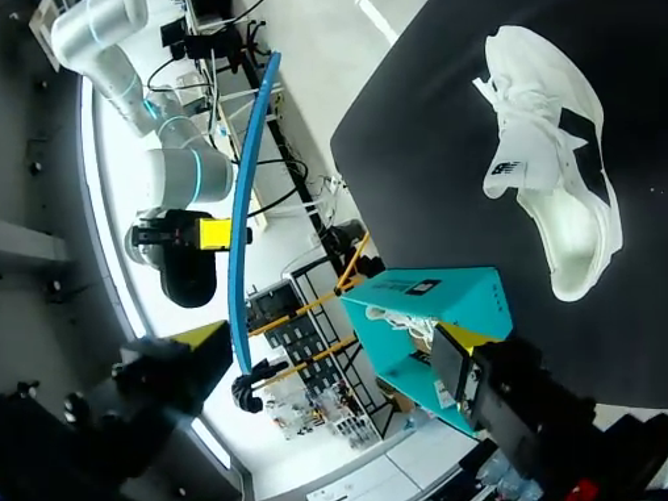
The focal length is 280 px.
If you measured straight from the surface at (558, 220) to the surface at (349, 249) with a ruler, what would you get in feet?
7.9 ft
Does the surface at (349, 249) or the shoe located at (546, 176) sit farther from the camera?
The surface at (349, 249)
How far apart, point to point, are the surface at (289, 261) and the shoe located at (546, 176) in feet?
10.5 ft
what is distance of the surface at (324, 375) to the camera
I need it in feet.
9.1 ft
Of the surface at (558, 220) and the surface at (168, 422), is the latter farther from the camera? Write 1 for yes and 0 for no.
0
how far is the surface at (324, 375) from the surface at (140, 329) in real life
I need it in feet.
6.8 ft
